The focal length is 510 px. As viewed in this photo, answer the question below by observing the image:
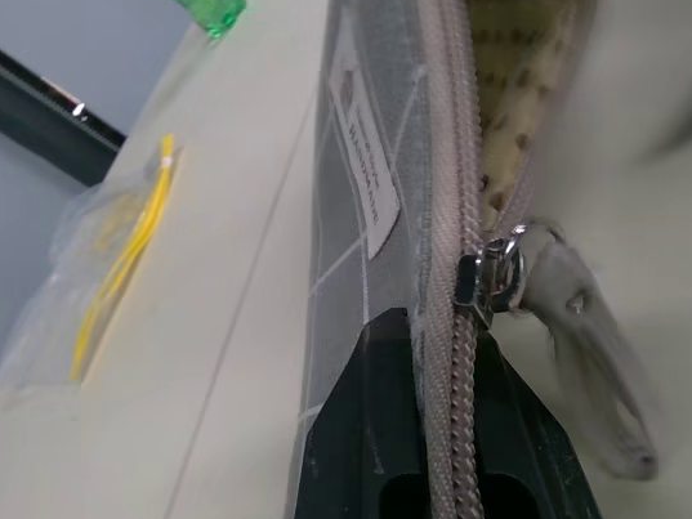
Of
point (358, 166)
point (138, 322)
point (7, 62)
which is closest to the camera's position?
point (358, 166)

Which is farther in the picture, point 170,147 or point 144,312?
point 170,147

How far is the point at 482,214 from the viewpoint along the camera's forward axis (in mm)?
71

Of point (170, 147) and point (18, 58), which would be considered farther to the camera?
point (18, 58)

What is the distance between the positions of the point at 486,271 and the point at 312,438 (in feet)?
0.103

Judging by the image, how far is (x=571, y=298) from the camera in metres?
0.077

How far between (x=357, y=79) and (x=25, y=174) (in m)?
0.899

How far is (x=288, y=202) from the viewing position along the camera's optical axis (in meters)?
0.286

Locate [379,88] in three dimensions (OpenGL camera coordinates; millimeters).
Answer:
(7, 35, -106)

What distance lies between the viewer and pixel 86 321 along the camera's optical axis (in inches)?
16.06

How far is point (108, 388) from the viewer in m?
0.328

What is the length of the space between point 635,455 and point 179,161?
0.431 metres

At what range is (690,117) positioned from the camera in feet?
0.436

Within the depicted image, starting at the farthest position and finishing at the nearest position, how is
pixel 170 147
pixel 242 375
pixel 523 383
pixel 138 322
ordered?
pixel 170 147, pixel 138 322, pixel 242 375, pixel 523 383

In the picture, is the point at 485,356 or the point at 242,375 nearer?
the point at 485,356

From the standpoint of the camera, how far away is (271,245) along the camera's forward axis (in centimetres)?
27.6

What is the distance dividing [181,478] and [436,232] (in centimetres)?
20.4

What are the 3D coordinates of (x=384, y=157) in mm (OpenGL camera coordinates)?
(8, 21, -107)

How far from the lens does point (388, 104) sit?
0.325ft

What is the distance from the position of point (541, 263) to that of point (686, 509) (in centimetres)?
6.4

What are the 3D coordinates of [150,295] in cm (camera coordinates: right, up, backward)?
(-13.5, -2.5, -35.7)

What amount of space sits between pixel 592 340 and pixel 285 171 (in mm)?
238

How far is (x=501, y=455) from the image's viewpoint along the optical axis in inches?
2.32
